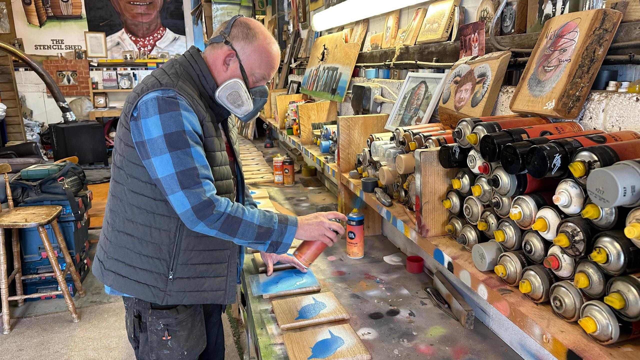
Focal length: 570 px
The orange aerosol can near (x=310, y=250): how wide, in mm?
73 millimeters.
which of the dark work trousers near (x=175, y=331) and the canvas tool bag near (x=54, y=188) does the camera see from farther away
The canvas tool bag.
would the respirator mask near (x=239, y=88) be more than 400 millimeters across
No.
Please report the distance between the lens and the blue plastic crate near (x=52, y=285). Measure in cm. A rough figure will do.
327 centimeters.
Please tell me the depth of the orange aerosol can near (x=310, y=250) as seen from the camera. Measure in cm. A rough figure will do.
189 centimeters.
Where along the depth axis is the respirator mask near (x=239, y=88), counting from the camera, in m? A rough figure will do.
1.70 meters.
